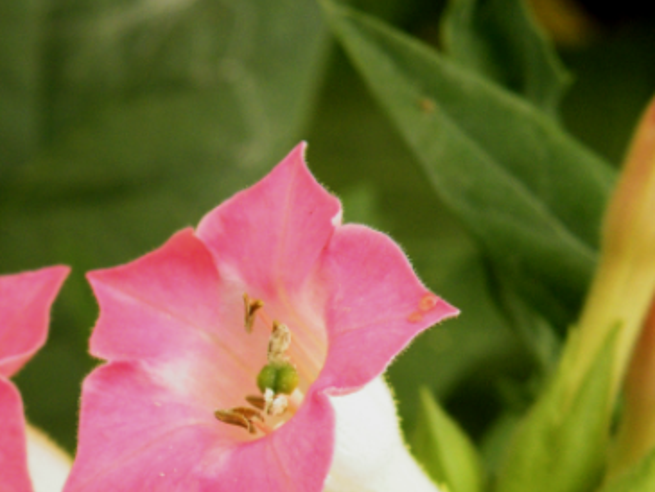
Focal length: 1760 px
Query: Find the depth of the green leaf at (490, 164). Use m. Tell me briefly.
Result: About 0.163 metres.
